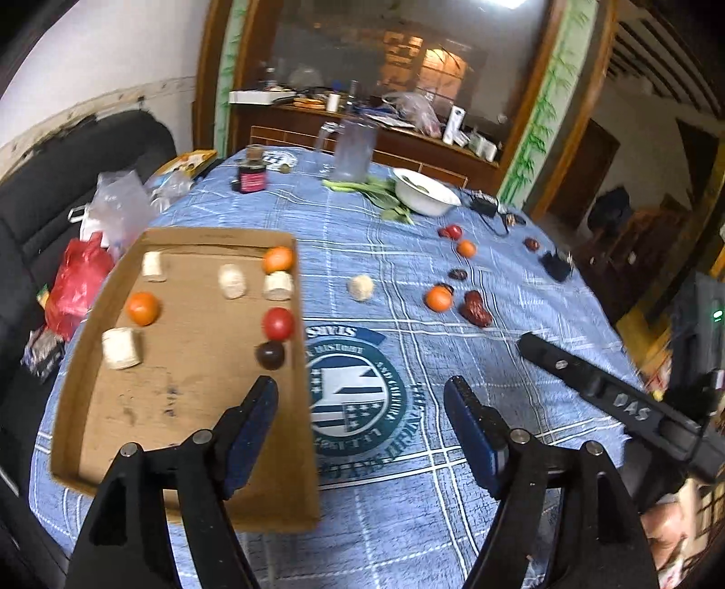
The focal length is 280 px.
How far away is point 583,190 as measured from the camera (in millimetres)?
3170

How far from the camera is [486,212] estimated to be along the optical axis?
0.649 m

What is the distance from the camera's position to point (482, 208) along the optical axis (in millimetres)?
644

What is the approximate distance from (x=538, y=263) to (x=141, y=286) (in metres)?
0.728

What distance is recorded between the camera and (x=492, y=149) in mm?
890

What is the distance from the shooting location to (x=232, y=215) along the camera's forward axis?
1.184 feet

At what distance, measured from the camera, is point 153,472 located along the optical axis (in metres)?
0.053

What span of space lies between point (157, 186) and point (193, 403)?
95.7 centimetres

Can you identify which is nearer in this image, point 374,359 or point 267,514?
point 267,514

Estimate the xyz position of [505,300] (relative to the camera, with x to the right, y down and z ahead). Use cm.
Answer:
(22.5, -0.7, 39.6)

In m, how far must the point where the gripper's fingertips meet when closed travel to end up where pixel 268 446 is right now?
0.115

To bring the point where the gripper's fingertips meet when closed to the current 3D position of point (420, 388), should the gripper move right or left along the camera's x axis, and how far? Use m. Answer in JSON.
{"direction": "right", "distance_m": 0.056}

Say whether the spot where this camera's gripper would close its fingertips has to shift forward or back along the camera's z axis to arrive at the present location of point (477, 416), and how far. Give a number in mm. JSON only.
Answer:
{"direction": "back", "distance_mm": 49}

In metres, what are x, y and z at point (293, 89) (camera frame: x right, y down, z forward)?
(-0.324, -1.023, 1.004)

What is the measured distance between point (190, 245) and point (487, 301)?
41.5 centimetres

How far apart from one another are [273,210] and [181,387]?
302 mm

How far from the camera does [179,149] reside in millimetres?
1129

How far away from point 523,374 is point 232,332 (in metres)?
0.337

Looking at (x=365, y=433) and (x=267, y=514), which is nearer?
(x=267, y=514)

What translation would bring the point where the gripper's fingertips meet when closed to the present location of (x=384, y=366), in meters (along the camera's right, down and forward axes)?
(0.023, 0.025, 0.140)

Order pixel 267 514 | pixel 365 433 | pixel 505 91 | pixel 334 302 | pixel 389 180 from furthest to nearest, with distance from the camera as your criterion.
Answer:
pixel 505 91, pixel 389 180, pixel 334 302, pixel 365 433, pixel 267 514

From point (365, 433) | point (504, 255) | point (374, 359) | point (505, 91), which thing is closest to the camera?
point (365, 433)

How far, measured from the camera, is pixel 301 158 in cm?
62.1

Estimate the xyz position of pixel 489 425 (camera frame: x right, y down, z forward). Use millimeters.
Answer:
(41, 38, 77)

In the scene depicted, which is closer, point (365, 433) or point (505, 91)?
point (365, 433)

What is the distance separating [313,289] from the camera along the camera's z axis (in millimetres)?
322

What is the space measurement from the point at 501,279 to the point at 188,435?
0.475 metres
